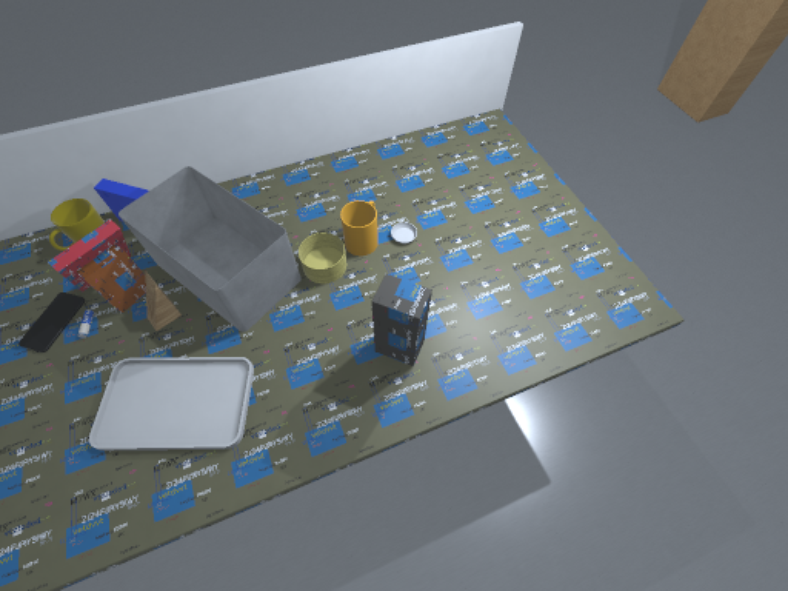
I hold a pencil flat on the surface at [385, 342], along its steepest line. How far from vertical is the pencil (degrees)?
0 degrees
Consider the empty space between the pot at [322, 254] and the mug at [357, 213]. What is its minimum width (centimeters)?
1.7 centimeters
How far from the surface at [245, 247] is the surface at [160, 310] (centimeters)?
26.7 centimeters
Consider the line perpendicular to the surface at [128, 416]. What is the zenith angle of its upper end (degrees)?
0 degrees
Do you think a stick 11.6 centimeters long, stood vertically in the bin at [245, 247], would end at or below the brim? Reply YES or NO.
YES
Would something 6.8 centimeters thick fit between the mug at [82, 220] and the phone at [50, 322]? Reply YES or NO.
YES
